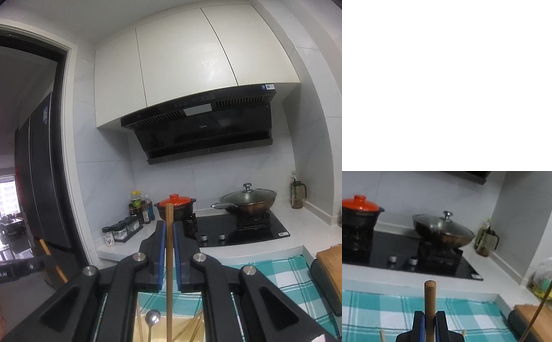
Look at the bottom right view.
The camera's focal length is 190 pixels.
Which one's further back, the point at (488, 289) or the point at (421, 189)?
the point at (421, 189)
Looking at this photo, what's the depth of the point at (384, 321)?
51.9 cm
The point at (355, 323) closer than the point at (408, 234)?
yes
